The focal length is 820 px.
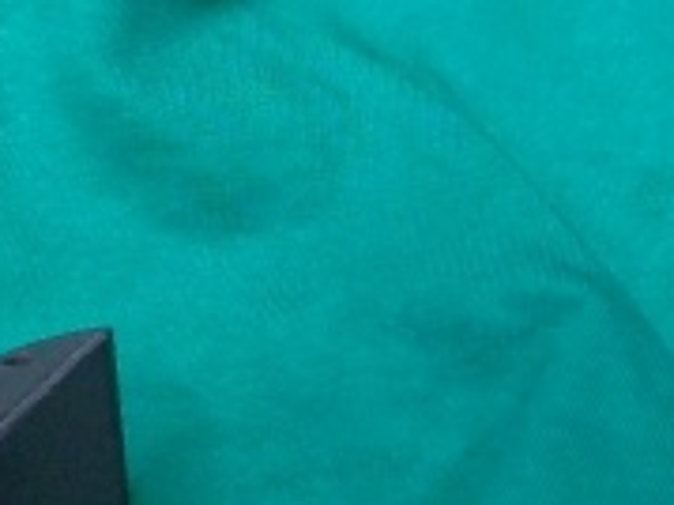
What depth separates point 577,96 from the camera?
108 millimetres

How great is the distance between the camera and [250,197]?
0.348ft

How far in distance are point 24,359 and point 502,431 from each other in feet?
0.16

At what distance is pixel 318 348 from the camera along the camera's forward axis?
95 millimetres

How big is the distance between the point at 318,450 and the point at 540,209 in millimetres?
40

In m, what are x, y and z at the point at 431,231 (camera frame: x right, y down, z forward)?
(0.012, -0.002, 0.099)

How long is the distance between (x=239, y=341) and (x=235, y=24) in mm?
51

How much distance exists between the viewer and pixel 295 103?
0.370ft

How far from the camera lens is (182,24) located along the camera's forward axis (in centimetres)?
12.4

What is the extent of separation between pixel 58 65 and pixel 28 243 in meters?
0.03

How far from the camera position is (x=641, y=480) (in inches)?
3.32

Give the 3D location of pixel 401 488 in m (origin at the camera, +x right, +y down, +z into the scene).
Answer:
(0.007, 0.026, 0.088)

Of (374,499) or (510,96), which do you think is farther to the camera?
(510,96)

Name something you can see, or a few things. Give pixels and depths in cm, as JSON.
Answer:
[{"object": "green shirt", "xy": [449, 284], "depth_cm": 9.6}]

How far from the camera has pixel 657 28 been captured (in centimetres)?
11.3

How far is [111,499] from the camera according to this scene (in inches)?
3.21
